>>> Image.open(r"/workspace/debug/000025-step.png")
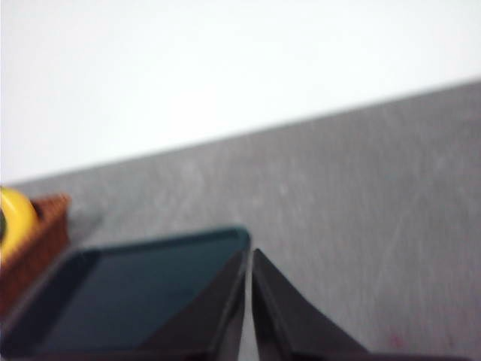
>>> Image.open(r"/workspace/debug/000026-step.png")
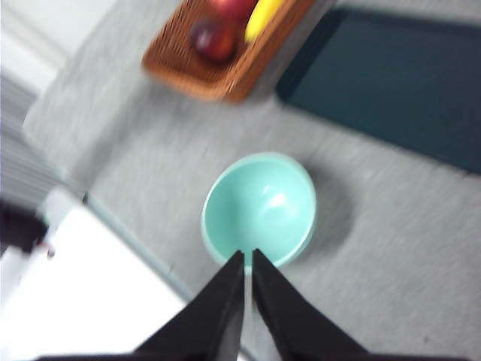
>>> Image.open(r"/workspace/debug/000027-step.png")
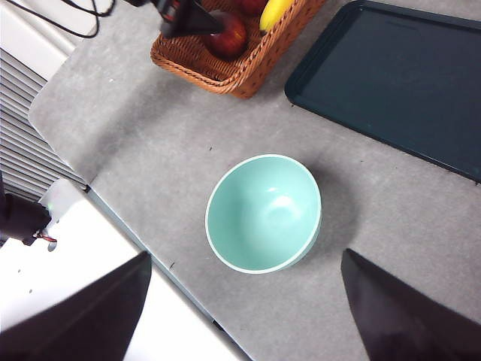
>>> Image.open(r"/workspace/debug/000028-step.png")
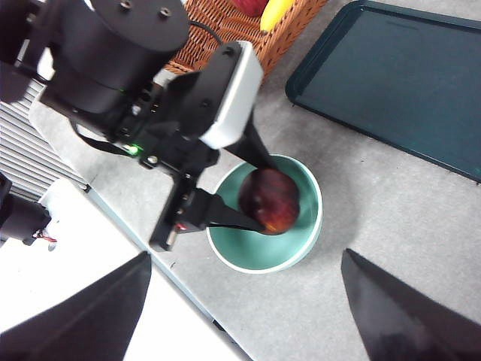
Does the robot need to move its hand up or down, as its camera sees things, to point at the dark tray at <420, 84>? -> up
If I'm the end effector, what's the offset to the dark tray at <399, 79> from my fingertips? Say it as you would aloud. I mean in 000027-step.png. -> seventeen centimetres to the right / four centimetres up / twenty-eight centimetres forward
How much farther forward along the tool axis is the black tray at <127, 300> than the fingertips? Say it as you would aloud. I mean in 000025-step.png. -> nineteen centimetres
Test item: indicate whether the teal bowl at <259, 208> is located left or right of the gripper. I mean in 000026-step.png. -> right
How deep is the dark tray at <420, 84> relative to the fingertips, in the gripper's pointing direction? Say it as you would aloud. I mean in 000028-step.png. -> twenty-seven centimetres
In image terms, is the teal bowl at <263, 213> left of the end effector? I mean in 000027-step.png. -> no
